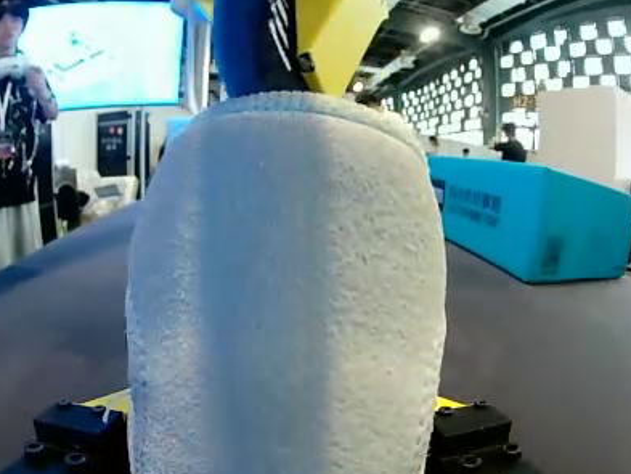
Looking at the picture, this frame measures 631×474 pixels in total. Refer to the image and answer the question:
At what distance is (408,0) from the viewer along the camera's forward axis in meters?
5.004

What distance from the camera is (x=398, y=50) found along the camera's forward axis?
656.0 centimetres

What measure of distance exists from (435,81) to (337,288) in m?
7.973

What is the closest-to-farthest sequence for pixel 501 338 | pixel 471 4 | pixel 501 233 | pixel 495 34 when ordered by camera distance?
pixel 501 338 < pixel 501 233 < pixel 471 4 < pixel 495 34

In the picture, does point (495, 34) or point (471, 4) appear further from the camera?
point (495, 34)

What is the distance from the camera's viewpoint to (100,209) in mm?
3266

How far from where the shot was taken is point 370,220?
2.50 inches

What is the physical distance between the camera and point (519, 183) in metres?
0.370

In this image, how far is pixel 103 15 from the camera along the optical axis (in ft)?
4.247

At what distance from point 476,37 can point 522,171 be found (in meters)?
7.009

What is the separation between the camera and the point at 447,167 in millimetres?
544

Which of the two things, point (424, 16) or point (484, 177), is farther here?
point (424, 16)

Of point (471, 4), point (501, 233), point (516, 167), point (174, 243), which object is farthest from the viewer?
point (471, 4)

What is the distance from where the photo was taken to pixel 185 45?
62.77 inches

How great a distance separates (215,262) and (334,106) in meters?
0.040

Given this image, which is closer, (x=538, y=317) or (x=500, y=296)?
(x=538, y=317)

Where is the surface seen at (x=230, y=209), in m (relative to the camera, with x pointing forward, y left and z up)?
(0.060, 0.015, 0.005)

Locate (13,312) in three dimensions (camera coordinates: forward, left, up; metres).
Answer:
(0.192, 0.249, -0.059)

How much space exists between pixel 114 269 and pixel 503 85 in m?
7.053

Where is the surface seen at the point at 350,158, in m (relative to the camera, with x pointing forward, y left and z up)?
(0.065, -0.007, 0.015)

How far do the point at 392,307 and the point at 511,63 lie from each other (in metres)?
7.108

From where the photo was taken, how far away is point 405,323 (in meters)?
0.062

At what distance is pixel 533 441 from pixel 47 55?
2202mm
